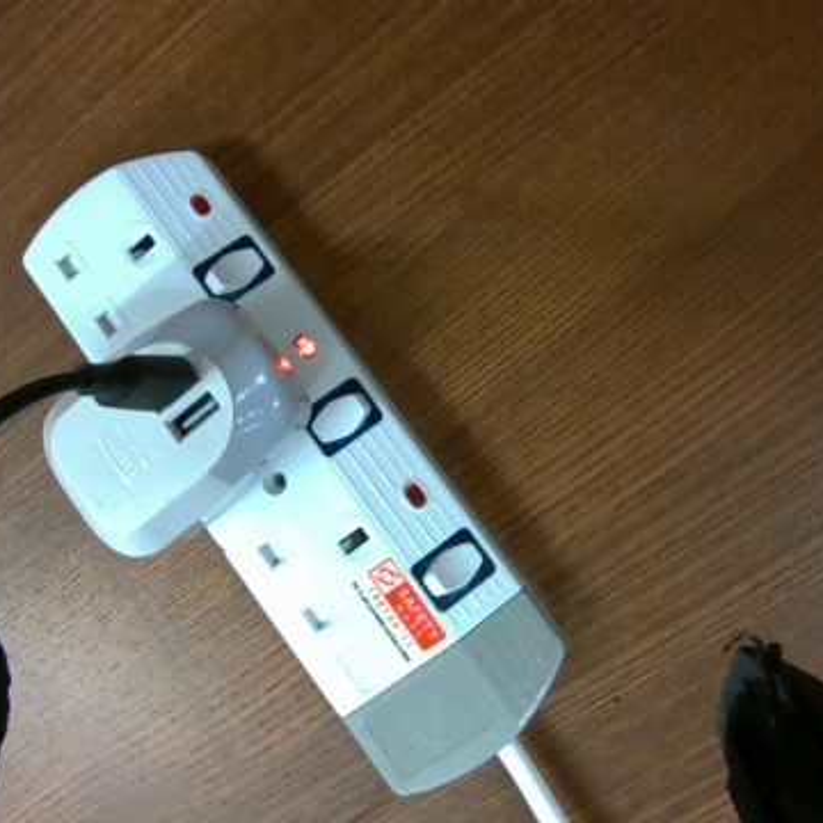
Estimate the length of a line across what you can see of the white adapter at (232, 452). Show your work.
Physical size ≈ 20.8 cm
Endpoints: (55, 216), (470, 770)
Size in the image = √((470 - 55)² + (770 - 216)²) = 692 px
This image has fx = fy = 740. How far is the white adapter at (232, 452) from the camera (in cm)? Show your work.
Distance from the camera = focal length · physical size / size in the image = 740 · 20.8 / 692 = 22.2 cm
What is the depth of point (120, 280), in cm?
22.6
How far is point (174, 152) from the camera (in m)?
0.250
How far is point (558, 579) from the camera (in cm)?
22.7
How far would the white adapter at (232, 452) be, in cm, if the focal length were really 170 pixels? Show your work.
Distance from the camera = focal length · physical size / size in the image = 170 · 20.8 / 692 = 5.1 cm
